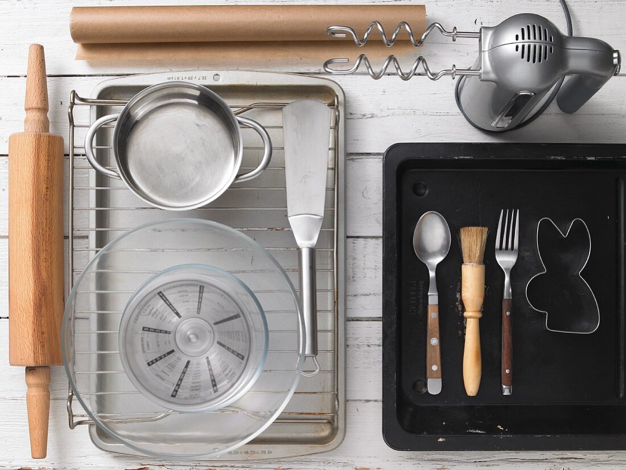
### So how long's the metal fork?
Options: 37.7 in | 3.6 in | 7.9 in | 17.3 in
7.9 in

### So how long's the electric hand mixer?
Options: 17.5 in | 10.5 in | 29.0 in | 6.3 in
10.5 in

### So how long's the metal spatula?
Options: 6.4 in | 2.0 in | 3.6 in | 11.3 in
11.3 in

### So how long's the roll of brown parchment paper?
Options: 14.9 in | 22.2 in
14.9 in

